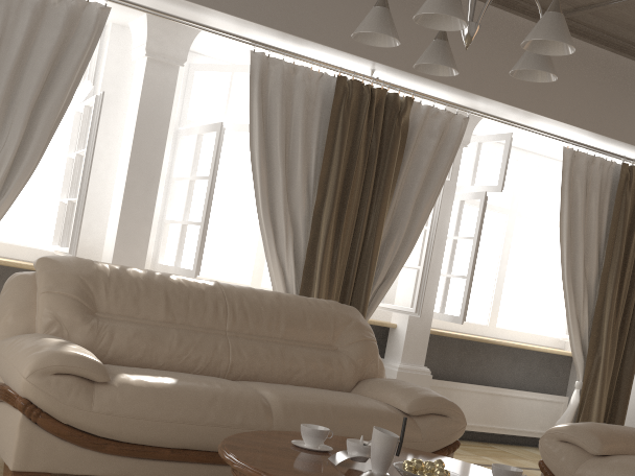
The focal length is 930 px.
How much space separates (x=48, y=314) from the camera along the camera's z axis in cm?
395

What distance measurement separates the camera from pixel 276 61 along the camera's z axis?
5.34 metres

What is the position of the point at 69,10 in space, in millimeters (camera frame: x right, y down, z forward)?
(-1257, -1146, 4739)

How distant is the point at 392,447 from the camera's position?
111 inches

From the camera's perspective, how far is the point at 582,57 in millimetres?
6250

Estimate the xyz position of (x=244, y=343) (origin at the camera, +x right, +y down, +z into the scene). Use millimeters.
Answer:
(-348, 508, 4402)

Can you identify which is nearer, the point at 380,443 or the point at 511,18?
the point at 380,443

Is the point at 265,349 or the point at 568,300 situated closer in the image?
the point at 265,349

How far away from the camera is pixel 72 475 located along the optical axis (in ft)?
12.4

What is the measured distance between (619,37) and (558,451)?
10.4 ft

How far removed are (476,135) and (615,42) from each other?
1.26 metres

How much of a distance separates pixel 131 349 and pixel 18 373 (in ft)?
2.32

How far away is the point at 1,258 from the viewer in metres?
5.35

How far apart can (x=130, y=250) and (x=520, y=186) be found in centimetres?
339

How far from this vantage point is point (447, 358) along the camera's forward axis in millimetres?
6947

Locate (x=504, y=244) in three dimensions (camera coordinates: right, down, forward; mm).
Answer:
(1465, 57, 7312)

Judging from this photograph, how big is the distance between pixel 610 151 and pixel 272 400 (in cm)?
368

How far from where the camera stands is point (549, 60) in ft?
10.7

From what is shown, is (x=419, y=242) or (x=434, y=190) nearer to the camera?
(x=434, y=190)

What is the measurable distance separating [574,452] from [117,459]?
1.99 metres

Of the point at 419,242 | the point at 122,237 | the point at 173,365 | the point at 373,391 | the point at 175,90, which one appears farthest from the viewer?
the point at 419,242

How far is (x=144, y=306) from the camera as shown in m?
4.22

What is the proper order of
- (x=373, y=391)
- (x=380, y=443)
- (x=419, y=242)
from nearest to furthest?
(x=380, y=443), (x=373, y=391), (x=419, y=242)
